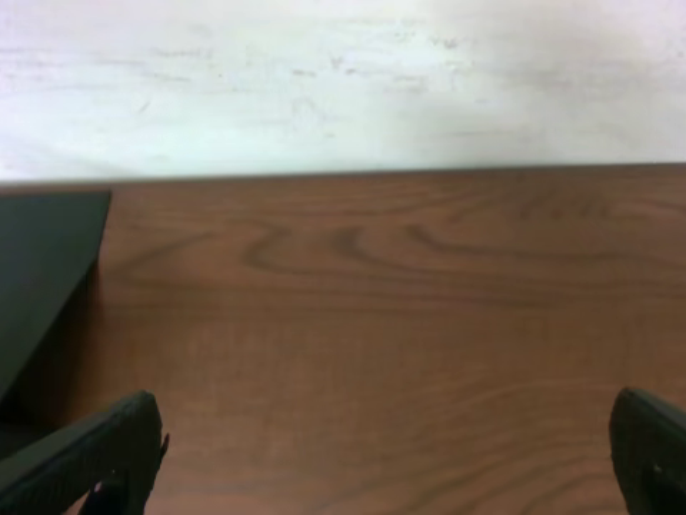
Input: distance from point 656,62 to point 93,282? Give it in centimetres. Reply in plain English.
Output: Measured point to point, point 656,62 and point 93,282 are 55.8 cm apart.
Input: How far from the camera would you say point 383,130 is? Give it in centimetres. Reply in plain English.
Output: The distance from the camera to point 383,130 is 46.0 cm.
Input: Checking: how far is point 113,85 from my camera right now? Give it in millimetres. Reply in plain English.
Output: In this image, the depth of point 113,85 is roughly 418 mm.
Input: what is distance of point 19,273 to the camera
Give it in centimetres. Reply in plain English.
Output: Seen from the camera, point 19,273 lies at a depth of 47.3 cm.
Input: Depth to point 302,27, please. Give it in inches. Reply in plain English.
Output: The estimated depth of point 302,27 from the camera is 14.1 in.
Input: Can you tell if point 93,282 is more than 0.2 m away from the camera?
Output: yep
